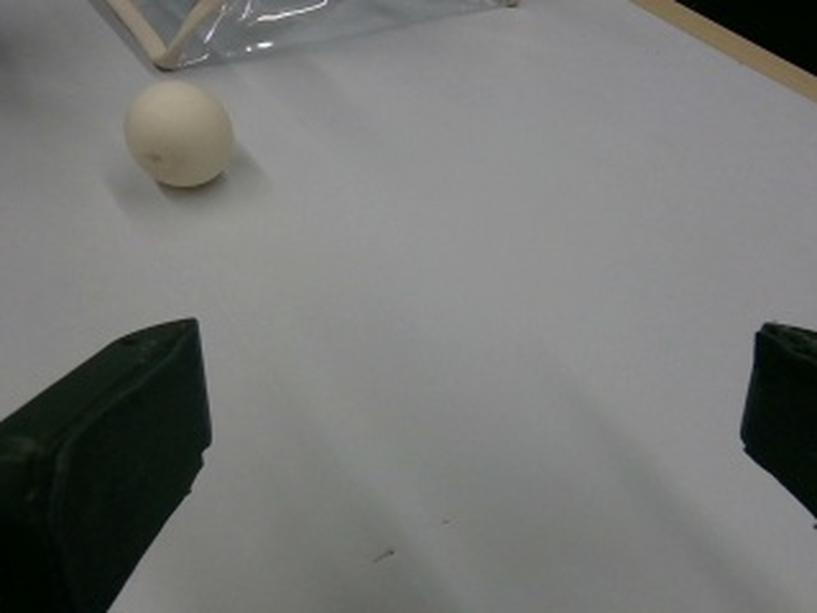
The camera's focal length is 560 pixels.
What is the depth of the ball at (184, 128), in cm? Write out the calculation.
Real span ≈ 3.9 cm
Endpoints: (144, 169), (216, 97)
Span in pixels = √((216 - 144)² + (169 - 97)²) = 102 px
Distance = focal length × real span / span in pixels = 560 × 3.9 / 102 = 21.4 cm
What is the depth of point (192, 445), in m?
0.078
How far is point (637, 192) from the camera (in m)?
0.264
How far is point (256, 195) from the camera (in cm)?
23.1
